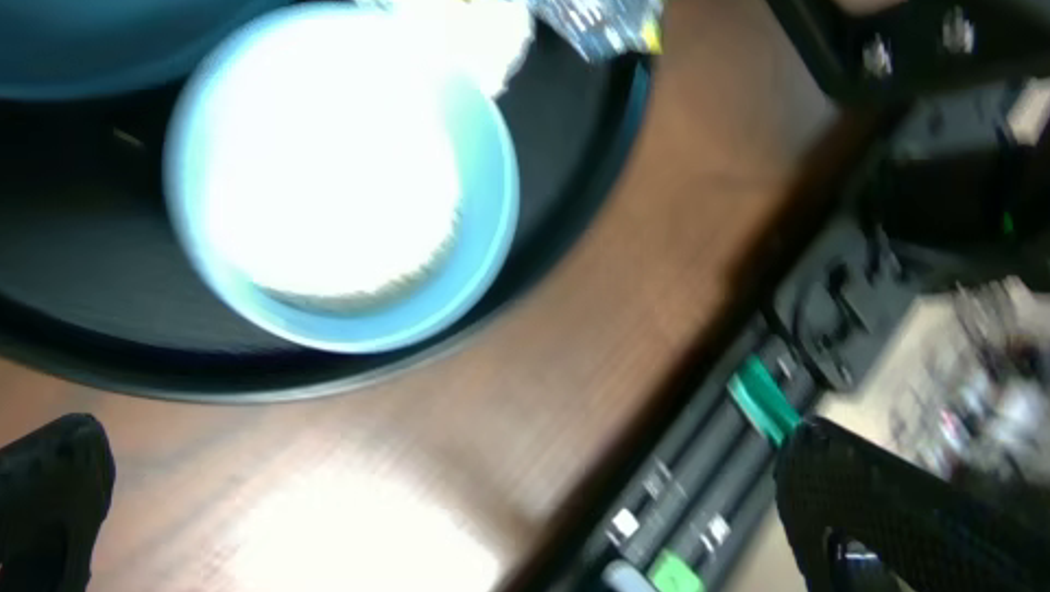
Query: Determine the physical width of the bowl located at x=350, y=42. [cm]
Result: I'd put it at 12.5 centimeters.
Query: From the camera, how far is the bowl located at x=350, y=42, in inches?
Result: Roughly 10.2 inches from the viewpoint.
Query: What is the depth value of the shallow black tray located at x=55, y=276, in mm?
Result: Depth: 251 millimeters.
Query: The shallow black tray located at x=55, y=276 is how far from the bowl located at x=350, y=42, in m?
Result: The distance is about 0.134 meters.
